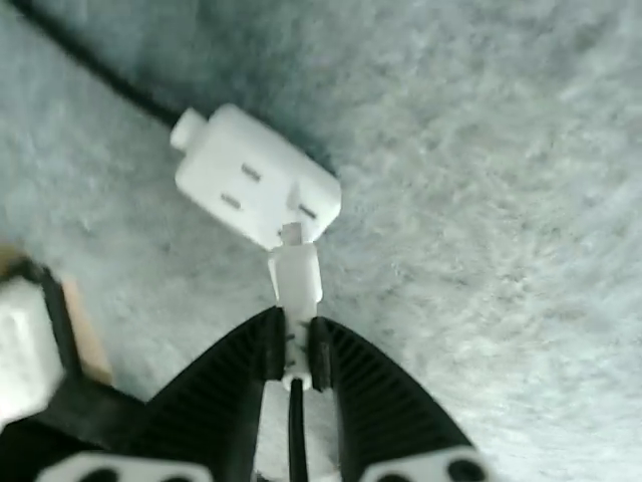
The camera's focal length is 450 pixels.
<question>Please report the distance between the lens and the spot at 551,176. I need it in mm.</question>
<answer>161</answer>
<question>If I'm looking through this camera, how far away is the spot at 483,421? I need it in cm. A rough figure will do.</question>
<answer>23</answer>
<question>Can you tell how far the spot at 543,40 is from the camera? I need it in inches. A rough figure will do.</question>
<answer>5</answer>
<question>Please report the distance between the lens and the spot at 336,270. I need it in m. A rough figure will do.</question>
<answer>0.18</answer>
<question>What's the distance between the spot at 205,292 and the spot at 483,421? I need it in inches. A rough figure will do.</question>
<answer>6</answer>
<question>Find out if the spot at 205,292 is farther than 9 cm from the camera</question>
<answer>yes</answer>
